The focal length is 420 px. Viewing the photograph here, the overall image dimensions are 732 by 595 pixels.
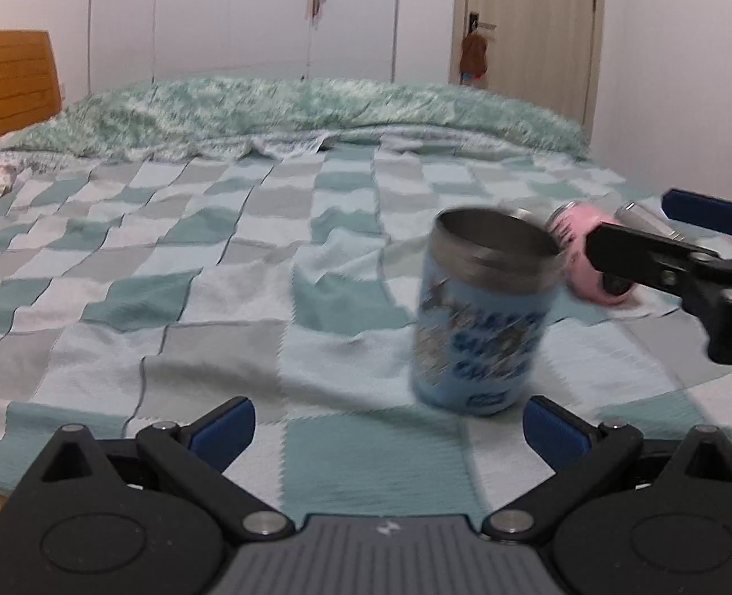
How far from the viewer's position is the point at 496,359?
0.736ft

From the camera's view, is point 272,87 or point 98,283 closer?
point 98,283

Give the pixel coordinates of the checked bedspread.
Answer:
[166,269]

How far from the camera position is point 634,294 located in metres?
0.394

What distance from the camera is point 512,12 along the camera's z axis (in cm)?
179.8

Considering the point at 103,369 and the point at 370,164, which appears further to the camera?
the point at 370,164

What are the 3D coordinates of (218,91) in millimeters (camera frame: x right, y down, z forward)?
(-433, -591, 1066)

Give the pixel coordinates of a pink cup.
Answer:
(580, 260)

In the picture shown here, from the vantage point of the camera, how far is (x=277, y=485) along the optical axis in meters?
0.203

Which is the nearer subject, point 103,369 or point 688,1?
point 103,369

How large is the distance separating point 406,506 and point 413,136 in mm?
912

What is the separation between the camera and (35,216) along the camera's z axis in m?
0.578

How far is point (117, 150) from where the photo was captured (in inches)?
35.57

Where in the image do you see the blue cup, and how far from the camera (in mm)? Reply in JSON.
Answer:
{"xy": [477, 315], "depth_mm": 214}

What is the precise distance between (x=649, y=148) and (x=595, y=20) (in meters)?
0.868

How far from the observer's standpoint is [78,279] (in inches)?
15.30

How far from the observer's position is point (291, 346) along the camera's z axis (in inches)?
11.41

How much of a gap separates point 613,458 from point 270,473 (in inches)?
7.12

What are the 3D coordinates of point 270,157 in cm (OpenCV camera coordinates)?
(-21.3, -30.7, 88.2)

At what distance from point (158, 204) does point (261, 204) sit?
0.189 metres
